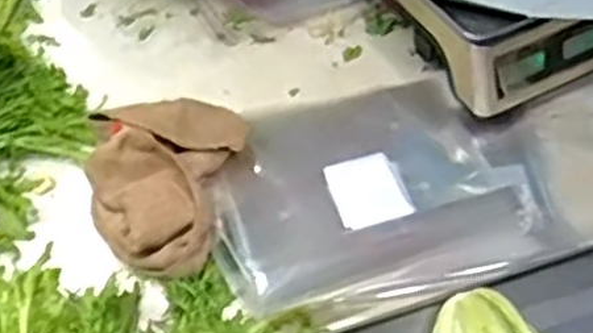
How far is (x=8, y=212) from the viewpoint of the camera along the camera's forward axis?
30.50 inches

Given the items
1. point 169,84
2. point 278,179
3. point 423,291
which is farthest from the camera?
point 169,84

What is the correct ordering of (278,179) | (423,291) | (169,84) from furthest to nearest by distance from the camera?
(169,84) → (278,179) → (423,291)

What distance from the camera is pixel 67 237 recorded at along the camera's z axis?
782 mm

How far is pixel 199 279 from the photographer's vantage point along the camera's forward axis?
72.3 centimetres

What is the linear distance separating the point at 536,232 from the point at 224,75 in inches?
14.20

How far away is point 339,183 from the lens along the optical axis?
80.2 cm

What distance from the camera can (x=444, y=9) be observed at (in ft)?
2.563

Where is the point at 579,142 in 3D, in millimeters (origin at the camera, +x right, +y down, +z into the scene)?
(279, -24, 839)

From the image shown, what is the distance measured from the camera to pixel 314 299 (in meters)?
0.704

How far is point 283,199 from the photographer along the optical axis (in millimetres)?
795

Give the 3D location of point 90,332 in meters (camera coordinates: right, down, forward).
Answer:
(-0.151, 0.121, 0.616)

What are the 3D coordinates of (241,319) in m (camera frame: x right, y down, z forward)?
(-0.046, 0.127, 0.707)

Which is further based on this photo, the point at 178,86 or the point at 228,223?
the point at 178,86

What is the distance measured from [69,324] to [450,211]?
33.6 centimetres

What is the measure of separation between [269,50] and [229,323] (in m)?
0.351

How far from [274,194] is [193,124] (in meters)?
0.102

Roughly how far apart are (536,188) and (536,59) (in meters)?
0.134

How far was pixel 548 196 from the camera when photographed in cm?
78.9

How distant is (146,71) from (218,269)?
0.283m

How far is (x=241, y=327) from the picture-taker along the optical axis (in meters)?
0.695

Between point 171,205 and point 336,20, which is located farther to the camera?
point 336,20
